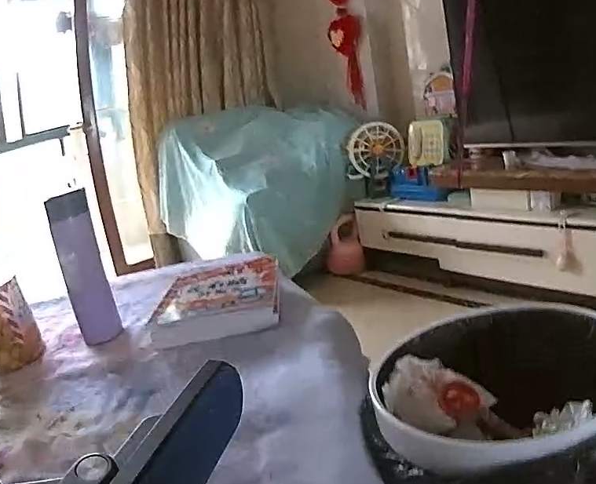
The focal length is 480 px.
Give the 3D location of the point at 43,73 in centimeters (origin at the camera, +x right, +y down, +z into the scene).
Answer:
(-174.7, -103.4, 273.8)

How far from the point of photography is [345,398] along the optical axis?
1.123ft

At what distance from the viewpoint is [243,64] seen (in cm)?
253.5

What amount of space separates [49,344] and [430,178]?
1.36 metres

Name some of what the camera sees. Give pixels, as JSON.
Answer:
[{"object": "trash bin", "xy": [505, 424]}]

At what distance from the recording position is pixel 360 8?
6.192ft

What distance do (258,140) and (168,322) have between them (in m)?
1.65

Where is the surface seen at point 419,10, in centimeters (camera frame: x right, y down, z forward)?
(44.7, -93.8, 175.4)

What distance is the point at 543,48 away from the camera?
4.039ft

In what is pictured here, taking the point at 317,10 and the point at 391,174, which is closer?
the point at 391,174

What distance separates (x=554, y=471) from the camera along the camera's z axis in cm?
20.4

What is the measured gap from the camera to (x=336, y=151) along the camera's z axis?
1933 mm

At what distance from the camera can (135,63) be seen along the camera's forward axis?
2202mm

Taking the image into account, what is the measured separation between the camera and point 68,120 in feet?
9.57

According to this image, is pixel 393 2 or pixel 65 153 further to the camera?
pixel 65 153

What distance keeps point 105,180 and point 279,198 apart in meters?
1.11

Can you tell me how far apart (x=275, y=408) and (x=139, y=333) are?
27.7 cm

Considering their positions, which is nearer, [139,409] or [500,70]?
[139,409]
